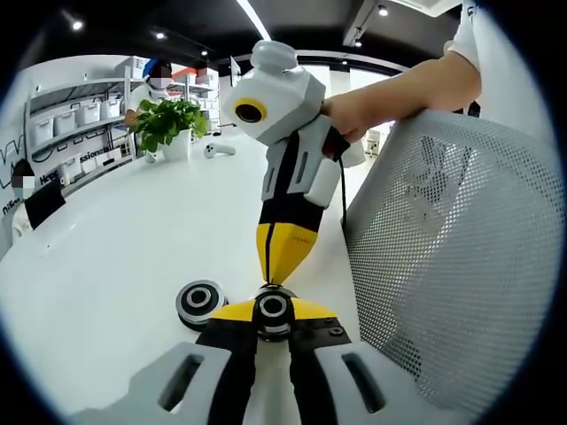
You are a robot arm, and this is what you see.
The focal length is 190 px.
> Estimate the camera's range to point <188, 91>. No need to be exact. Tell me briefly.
The depth is 275 cm.
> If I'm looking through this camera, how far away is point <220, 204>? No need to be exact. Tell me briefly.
That's 31 cm.
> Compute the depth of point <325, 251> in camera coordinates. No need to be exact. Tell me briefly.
20 cm from the camera.
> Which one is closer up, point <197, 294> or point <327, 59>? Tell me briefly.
Point <197, 294> is nearer.
